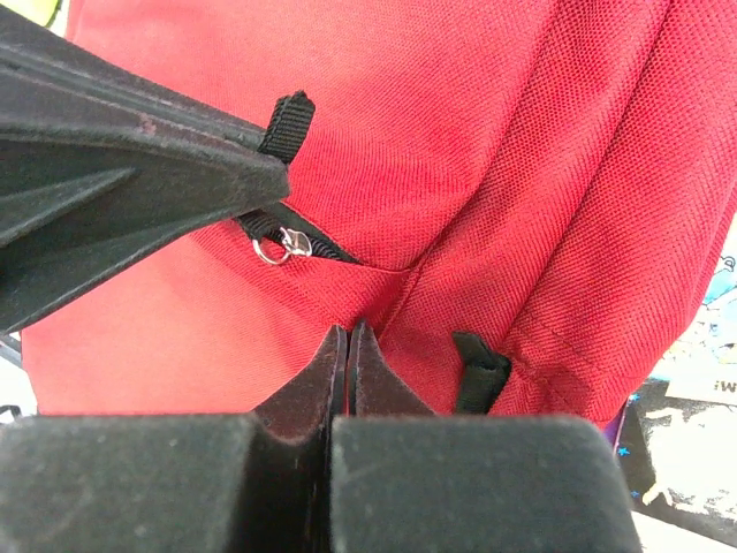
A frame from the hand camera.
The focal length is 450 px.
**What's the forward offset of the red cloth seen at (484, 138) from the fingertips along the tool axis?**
1.0 inches.

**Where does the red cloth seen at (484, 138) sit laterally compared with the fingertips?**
Right by 1.4 inches.

